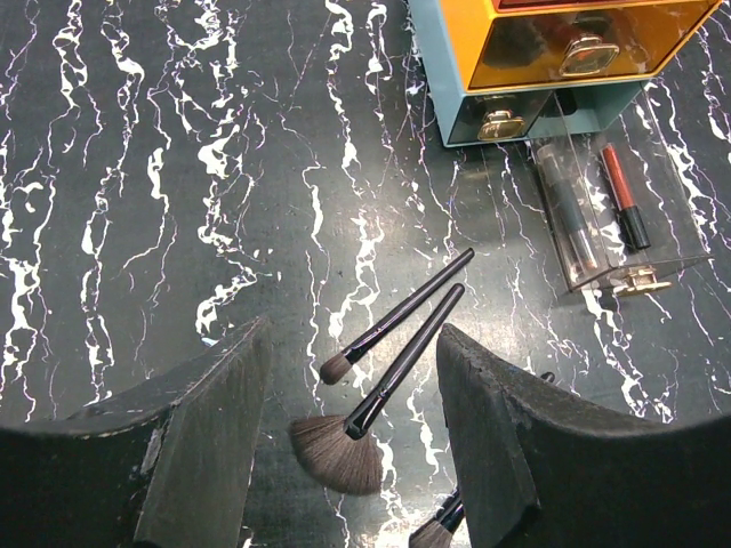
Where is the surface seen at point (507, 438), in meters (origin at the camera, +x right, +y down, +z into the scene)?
(0.027, 0.029, 0.079)

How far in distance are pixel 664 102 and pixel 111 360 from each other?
1.873 ft

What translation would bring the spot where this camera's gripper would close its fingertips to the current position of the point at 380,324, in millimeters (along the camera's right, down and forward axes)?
(21, 19, 210)

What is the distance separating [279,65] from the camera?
448 mm

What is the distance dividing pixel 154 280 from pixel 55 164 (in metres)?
0.152

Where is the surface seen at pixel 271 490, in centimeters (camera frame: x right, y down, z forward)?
(-6.3, 15.6, 32.4)

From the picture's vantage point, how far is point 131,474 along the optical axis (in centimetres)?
6.1

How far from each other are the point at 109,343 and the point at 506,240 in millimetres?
343

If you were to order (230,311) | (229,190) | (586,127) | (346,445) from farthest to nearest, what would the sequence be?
(586,127), (229,190), (230,311), (346,445)

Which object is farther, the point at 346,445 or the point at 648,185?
the point at 648,185

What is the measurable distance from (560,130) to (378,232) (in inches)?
7.05

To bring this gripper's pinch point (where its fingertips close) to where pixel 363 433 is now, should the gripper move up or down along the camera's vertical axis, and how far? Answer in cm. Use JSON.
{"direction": "down", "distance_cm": 9.6}

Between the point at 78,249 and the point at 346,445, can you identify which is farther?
the point at 78,249

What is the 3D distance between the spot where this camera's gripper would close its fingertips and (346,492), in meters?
0.223

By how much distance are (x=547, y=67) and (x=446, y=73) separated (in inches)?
3.31

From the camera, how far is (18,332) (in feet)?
1.162

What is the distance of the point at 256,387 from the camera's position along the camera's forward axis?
0.429 feet

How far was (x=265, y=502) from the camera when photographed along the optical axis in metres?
0.321

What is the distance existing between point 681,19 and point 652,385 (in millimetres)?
272

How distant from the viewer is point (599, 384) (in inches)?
14.04

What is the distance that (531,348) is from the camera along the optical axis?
36.4cm

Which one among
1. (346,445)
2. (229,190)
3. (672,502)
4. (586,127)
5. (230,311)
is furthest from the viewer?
(586,127)

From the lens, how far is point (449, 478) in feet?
1.085

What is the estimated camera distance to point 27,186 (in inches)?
15.56

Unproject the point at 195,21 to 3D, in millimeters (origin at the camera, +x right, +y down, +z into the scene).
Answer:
(-169, -268, 463)

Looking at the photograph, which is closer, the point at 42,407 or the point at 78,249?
the point at 42,407

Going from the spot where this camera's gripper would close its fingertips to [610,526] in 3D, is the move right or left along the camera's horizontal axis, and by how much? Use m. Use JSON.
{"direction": "right", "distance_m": 0.032}
